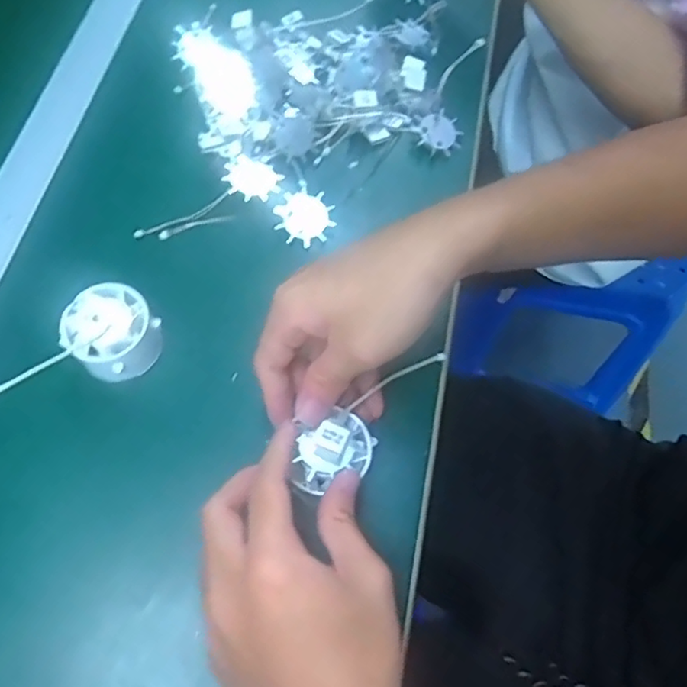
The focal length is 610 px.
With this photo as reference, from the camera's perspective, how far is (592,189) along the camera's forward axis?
30.2 centimetres

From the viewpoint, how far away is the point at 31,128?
476 mm

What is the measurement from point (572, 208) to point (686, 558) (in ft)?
0.851

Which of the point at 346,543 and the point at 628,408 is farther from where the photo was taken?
the point at 628,408

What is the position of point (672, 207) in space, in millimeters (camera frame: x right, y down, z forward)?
(175, -73, 317)

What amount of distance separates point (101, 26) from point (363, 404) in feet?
1.339

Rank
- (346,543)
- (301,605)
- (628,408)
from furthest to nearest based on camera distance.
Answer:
(628,408), (346,543), (301,605)

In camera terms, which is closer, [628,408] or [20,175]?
[20,175]

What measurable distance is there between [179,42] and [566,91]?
329 mm

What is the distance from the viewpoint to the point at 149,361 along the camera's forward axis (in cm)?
38.0

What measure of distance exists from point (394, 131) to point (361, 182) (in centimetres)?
4.9

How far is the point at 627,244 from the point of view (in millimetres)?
333

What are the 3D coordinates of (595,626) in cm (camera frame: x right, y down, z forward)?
(18.1, 20.2, 43.9)

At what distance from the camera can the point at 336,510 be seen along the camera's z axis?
30.7cm

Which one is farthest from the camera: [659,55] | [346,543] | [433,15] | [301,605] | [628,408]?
[628,408]

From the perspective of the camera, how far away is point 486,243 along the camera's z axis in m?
0.303

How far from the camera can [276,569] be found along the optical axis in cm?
26.0

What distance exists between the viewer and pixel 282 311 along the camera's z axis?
318mm

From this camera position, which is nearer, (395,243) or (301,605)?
(301,605)

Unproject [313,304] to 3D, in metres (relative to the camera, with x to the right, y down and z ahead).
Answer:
(-0.015, -0.020, 0.308)

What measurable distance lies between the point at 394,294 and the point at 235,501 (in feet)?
0.427

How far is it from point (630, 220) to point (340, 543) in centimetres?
22.5

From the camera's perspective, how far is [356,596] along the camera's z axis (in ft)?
0.882
